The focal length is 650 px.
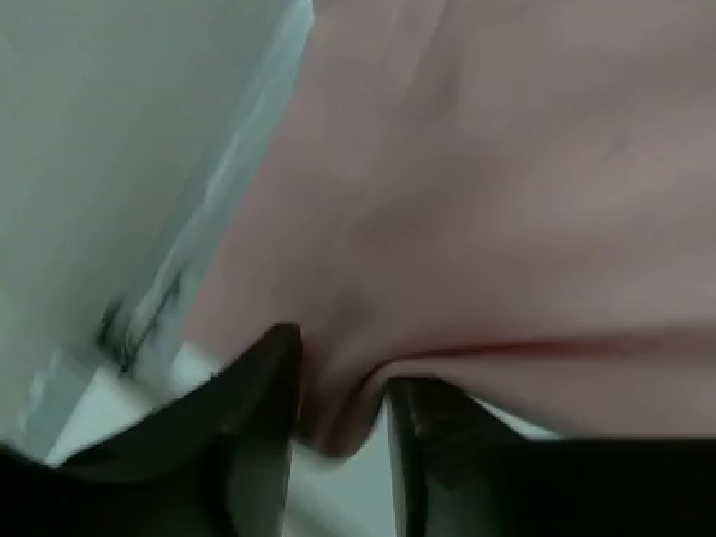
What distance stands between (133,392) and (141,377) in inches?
0.45

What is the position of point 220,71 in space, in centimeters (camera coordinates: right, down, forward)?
(-7.3, -10.5, 34.2)

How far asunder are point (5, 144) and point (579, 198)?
221mm

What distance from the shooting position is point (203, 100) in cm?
34.8

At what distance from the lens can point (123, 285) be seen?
0.411 m

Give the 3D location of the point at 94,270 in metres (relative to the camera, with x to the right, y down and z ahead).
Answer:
(-0.151, 0.001, 0.369)

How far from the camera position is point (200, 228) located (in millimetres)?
425

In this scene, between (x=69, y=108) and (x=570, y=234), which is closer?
(x=570, y=234)

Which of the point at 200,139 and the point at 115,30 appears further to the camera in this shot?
the point at 200,139

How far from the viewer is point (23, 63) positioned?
0.788 feet

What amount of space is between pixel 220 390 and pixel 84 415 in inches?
14.37

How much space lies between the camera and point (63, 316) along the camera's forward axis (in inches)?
14.75

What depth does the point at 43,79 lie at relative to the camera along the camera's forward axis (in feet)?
0.825

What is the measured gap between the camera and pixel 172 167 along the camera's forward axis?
36.6 centimetres

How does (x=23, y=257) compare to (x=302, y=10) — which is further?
(x=302, y=10)

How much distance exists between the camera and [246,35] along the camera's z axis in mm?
340

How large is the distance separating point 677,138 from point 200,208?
0.312 m
